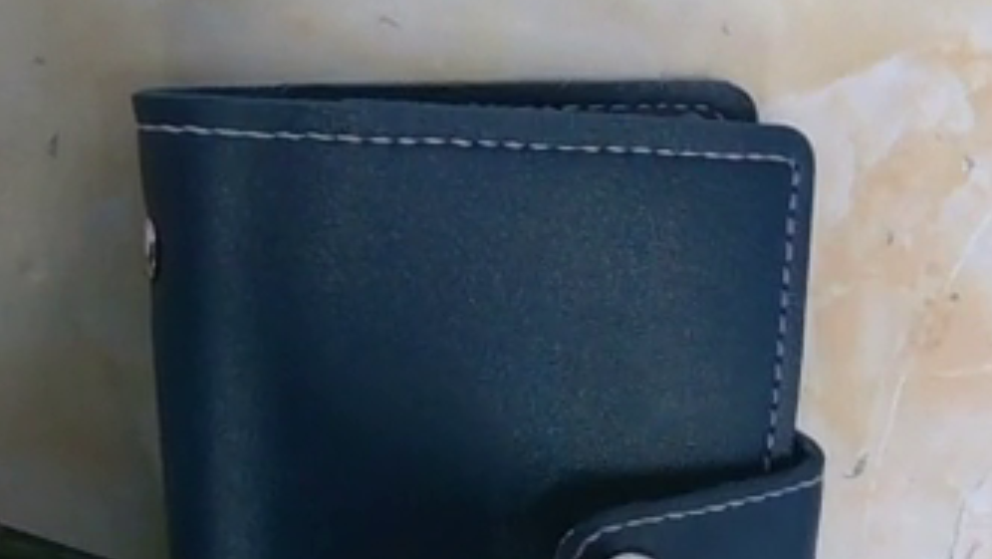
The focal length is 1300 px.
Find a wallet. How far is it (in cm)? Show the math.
Pixel: (485, 264)
Edges: (172, 527), (820, 502)
Size in pixels = √((820 - 172)² + (527 - 502)²) = 648 px
Actual size ≈ 7.7 cm
Distance from the camera = focal length × actual size / size in pixels = 1300 × 7.7 / 648 = 15.4 cm
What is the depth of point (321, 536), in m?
0.141
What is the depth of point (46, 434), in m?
0.146
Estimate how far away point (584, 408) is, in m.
0.150
